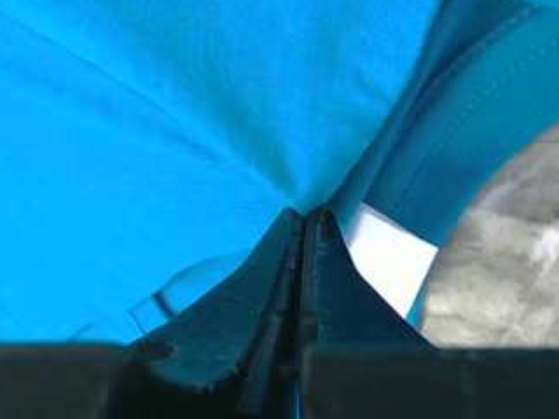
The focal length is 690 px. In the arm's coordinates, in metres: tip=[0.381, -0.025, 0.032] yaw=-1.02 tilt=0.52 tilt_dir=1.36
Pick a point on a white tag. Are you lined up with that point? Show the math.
White tag: pixel (390, 255)
Going straight down, the gripper lands at: (336, 185)
Offset right in the image ≈ 0.016 m
Offset up in the image ≈ -0.012 m
Image right, in the arm's axes = (cos(yaw), sin(yaw)) = (cos(-1.02), sin(-1.02)) = (0.523, -0.852)
Image up, in the arm's axes = (-sin(yaw), cos(yaw)) = (0.852, 0.523)
Move = offset right × image right + offset up × image up = 0.016 × (0.523, -0.852) + (-0.012) × (0.852, 0.523) = (-0.002, -0.020) m
Target = tip + move = (0.381, -0.025) + (-0.002, -0.020) = (0.379, -0.045) m
Length of the move = √((-0.002)² + (-0.020)²) = 0.02010 m
Lined up (within 0.02 m)? 0.02010 ≥ 0.02, so no
